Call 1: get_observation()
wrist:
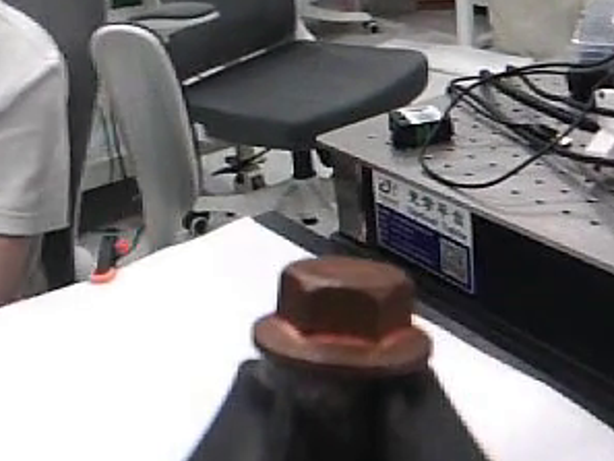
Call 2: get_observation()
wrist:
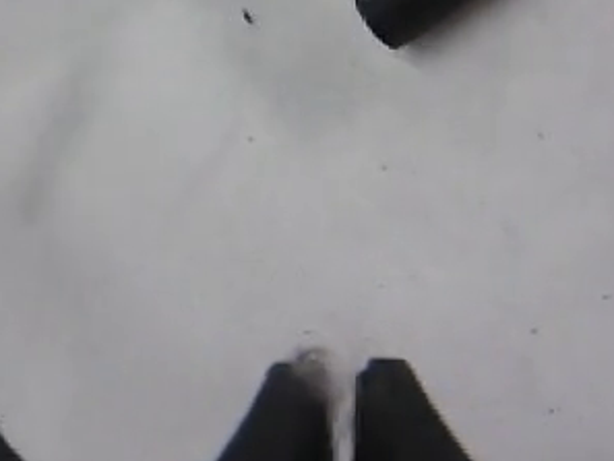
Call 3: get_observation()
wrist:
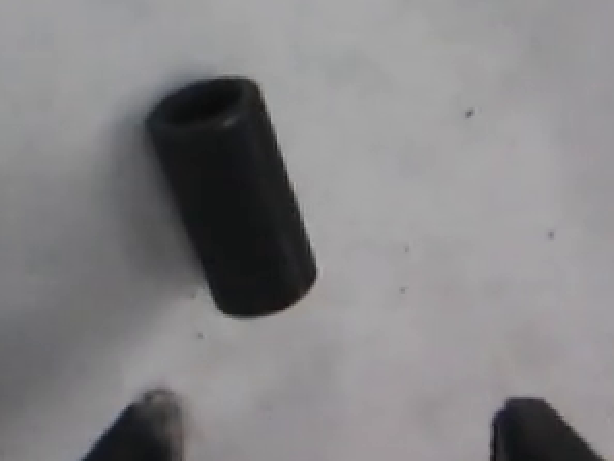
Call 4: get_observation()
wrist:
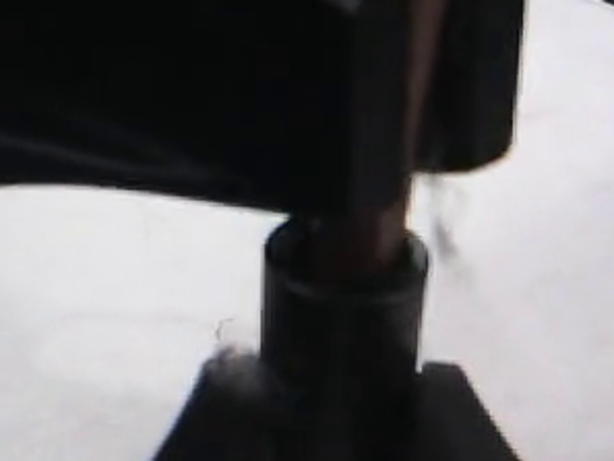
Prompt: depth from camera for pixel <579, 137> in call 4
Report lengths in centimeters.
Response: 46.8 cm

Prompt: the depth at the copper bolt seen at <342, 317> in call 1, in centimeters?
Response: 10.3 cm

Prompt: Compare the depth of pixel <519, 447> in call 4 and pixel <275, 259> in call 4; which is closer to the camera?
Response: pixel <275, 259> in call 4

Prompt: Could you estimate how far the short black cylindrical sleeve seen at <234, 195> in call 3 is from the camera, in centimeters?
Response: 14.6 cm

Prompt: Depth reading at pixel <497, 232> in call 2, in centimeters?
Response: 21.7 cm

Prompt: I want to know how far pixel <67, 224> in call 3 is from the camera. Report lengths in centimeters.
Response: 15.8 cm

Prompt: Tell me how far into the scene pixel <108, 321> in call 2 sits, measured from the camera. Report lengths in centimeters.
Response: 27.3 cm

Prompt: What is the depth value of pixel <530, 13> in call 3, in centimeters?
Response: 18.3 cm

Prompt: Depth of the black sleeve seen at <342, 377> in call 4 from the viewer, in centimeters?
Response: 10.5 cm

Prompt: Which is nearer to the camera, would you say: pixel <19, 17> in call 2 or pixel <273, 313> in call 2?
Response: pixel <273, 313> in call 2

